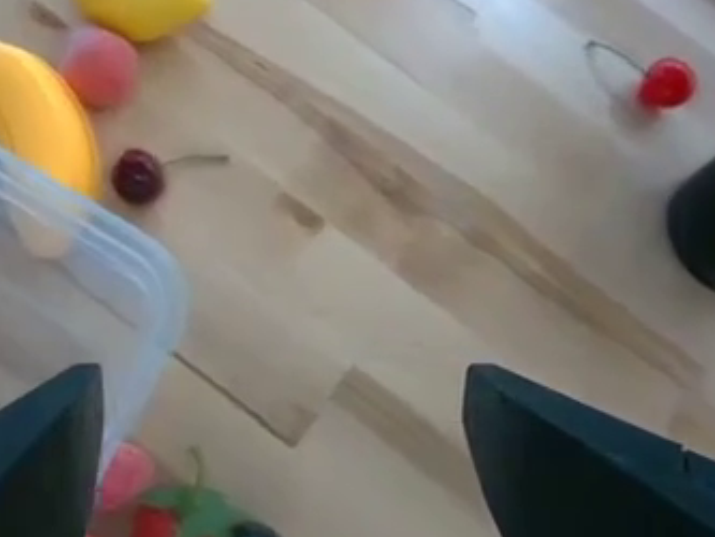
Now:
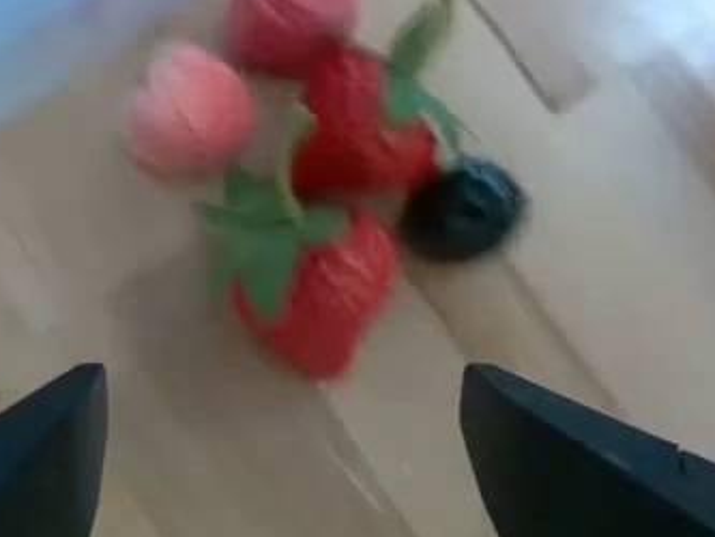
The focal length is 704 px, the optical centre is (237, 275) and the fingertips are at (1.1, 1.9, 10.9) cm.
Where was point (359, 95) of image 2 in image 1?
out of view
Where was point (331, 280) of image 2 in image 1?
out of view
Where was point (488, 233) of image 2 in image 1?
out of view
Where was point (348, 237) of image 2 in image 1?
out of view
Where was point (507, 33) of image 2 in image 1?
[247, 403]
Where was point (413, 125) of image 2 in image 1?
out of view
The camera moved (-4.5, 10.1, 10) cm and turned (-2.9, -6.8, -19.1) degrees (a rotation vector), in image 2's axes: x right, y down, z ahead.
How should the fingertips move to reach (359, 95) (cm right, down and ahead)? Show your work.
Same point in image 1: out of view, so can't triangulate
Depth ≈ 13.3 cm
Right of the camera = (x - centre x) × depth / focal length = (359 - 237) × 13.3 / 704 = 2.3 cm
Down from the camera = (y - centre y) × depth / focal length = (95 - 275) × 13.3 / 704 = -3.4 cm
Offset = (right, down, depth) - fingertips = (2.3, -3.4, 13.3) - (1.1, 1.9, 10.9) = (1.2, -5.3, 2.4) cm
Between the fingers? no
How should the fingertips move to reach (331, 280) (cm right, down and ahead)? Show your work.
Same point in image 1: out of view, so can't triangulate
Depth ≈ 12.4 cm
Right of the camera = (x - centre x) × depth / focal length = (331 - 237) × 12.4 / 704 = 1.7 cm
Down from the camera = (y - centre y) × depth / focal length = (280 - 275) × 12.4 / 704 = 0.1 cm
Offset = (right, down, depth) - fingertips = (1.7, 0.1, 12.4) - (1.1, 1.9, 10.9) = (0.6, -1.8, 1.5) cm
Between the fingers? no
